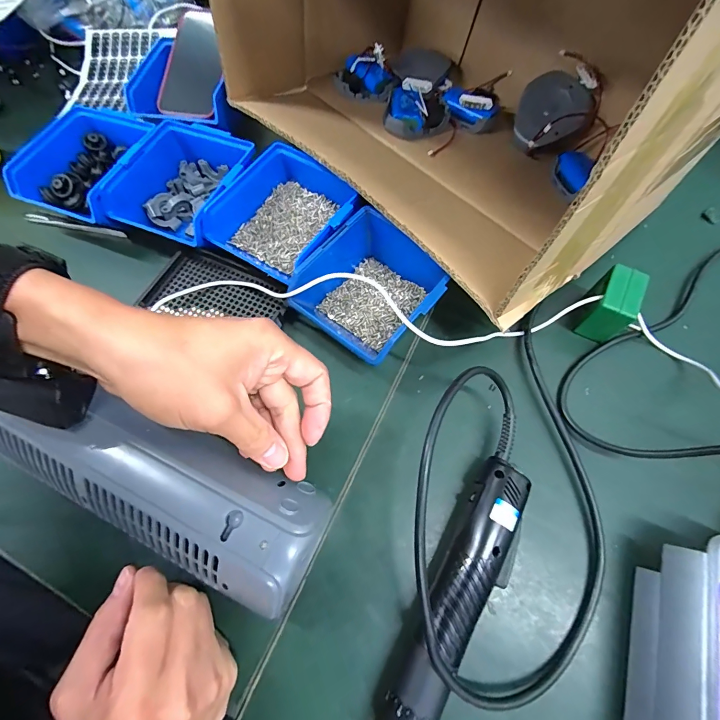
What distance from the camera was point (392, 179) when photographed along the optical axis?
1.244ft

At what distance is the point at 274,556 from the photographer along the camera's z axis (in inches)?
8.59

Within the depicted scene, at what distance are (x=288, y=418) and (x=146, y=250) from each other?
309mm

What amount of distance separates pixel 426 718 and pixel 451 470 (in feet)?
0.51

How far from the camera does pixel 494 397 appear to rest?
33.9cm

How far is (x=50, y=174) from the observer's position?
42.7cm

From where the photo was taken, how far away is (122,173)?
1.259ft

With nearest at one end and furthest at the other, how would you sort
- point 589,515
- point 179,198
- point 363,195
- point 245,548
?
point 245,548, point 589,515, point 363,195, point 179,198

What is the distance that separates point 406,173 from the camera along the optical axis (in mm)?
402

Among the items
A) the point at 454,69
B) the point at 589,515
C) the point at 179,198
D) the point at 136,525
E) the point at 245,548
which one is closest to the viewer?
the point at 245,548

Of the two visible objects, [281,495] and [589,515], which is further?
[589,515]

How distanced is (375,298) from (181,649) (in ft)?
1.00

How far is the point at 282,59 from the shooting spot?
1.405 ft

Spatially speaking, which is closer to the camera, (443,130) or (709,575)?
(709,575)

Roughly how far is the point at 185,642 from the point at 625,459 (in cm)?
35.6

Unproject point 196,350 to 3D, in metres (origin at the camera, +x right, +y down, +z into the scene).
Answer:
(-0.088, -0.005, 0.199)

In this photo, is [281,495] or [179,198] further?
[179,198]

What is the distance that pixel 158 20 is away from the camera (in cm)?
58.0

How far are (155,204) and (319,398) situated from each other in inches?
12.80

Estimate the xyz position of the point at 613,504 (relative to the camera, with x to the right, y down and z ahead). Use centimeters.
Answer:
(20.9, 11.9, 30.3)

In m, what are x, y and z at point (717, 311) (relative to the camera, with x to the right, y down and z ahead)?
(0.374, -0.050, 0.384)

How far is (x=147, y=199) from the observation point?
0.41 m

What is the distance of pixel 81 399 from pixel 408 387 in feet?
0.82
